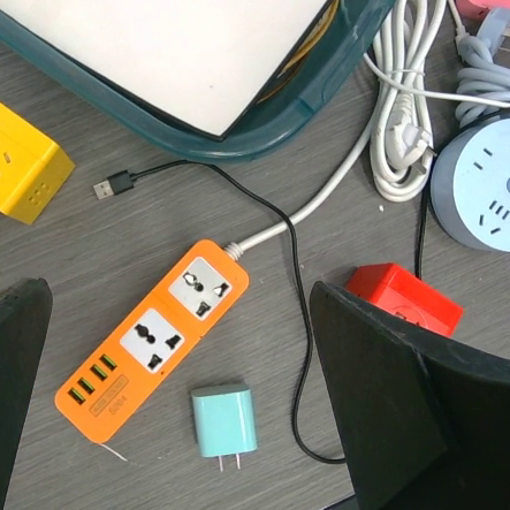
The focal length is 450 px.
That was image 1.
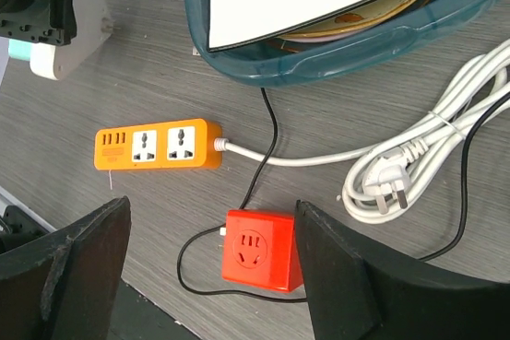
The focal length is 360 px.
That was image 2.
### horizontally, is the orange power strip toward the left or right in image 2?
left

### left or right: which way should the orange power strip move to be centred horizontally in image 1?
right

